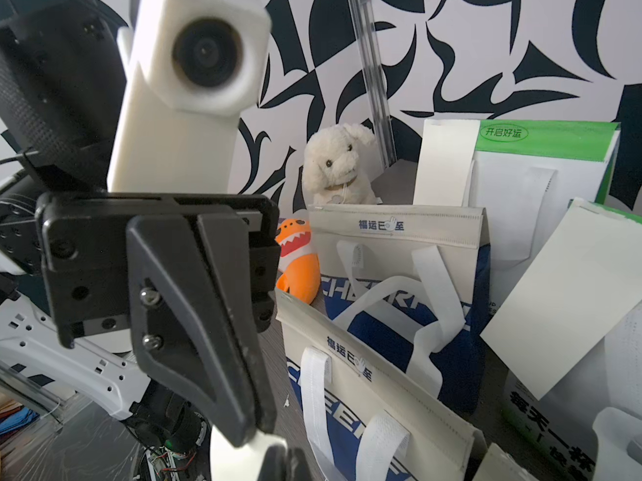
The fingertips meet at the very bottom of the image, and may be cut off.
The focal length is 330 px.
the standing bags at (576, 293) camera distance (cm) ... 24.4
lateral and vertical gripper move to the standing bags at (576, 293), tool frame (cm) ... 20.7 to the right; 3.2 down
